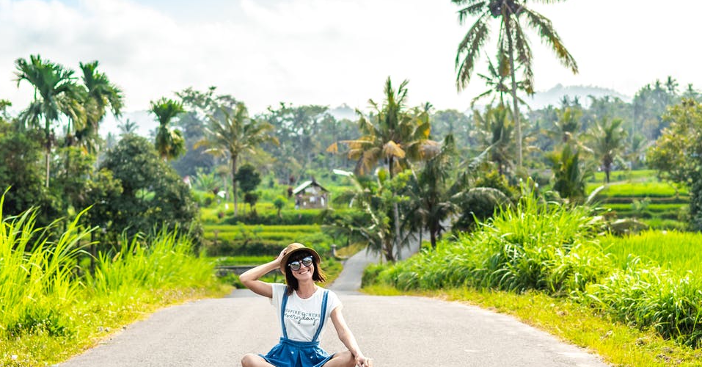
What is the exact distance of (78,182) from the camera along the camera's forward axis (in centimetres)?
3328

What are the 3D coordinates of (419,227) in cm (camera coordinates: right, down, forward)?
(298, 194, 3341)

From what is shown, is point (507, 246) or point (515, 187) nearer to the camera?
point (507, 246)

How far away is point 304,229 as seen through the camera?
209 feet

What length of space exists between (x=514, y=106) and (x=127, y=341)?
28420 millimetres

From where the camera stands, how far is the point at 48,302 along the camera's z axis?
9.25 meters

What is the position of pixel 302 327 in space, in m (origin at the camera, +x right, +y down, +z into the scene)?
(-0.37, 1.11, 5.90)

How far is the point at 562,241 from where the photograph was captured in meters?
13.8

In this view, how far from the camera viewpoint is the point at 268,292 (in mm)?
6036

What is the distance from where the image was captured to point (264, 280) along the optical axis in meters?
44.1

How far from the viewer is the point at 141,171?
34845 mm

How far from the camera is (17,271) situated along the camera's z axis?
8805mm

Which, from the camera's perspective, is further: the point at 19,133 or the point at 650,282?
the point at 19,133

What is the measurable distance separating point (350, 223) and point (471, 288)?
2197 centimetres

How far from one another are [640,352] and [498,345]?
1510 millimetres

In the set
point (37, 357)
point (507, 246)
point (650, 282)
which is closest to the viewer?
point (37, 357)

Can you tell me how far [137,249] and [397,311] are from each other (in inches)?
267

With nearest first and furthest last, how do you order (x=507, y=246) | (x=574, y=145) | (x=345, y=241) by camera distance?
1. (x=507, y=246)
2. (x=345, y=241)
3. (x=574, y=145)

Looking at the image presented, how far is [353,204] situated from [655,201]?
36.4 m

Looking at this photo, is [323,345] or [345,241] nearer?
[323,345]

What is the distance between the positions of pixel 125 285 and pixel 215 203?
6567 centimetres

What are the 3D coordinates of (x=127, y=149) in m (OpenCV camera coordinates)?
(-10.23, -1.56, 35.33)

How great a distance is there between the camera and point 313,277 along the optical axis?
589 centimetres
